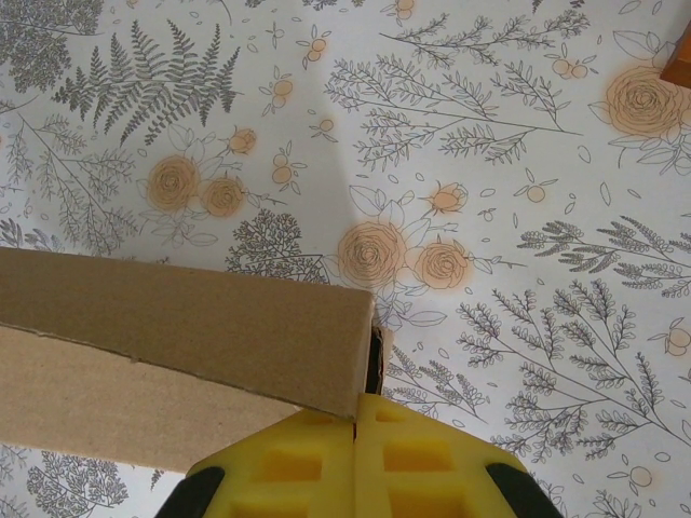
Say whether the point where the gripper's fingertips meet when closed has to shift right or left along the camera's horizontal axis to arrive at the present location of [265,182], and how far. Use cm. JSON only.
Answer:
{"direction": "left", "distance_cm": 5.5}

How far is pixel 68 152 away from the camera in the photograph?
1.026ft

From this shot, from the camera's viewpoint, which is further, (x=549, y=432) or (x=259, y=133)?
(x=259, y=133)

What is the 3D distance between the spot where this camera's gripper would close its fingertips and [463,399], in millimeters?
149

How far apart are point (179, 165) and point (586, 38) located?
0.265 m

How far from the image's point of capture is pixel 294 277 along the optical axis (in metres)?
0.256

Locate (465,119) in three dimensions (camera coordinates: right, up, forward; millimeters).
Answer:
(69, 82, 248)

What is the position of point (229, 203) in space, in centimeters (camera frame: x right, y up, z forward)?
(-7.8, 3.6, 27.4)

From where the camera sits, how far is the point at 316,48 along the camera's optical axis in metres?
0.279

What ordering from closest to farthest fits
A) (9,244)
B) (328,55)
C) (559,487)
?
(559,487), (328,55), (9,244)

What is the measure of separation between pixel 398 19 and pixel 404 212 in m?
0.128

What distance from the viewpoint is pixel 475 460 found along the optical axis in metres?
0.064

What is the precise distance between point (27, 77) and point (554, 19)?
0.389 meters

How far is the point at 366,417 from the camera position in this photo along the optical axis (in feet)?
0.262

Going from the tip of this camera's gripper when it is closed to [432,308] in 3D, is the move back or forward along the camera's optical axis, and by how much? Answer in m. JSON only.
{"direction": "forward", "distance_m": 0.141}

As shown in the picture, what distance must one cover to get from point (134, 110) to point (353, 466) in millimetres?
320

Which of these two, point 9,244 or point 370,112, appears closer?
point 370,112

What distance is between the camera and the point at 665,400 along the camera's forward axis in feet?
0.665

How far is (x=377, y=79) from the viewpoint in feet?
0.870

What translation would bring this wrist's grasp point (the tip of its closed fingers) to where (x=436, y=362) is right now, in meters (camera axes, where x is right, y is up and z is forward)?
(0.047, -0.021, 0.136)

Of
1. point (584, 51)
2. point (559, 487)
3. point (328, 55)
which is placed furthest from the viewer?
point (328, 55)

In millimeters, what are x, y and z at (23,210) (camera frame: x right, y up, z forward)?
(-245, 36, 313)

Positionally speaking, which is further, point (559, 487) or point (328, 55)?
point (328, 55)

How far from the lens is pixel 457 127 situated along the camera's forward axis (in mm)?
249

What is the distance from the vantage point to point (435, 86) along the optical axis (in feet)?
0.839

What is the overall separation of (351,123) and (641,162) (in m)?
0.164

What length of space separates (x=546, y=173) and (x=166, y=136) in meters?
0.249
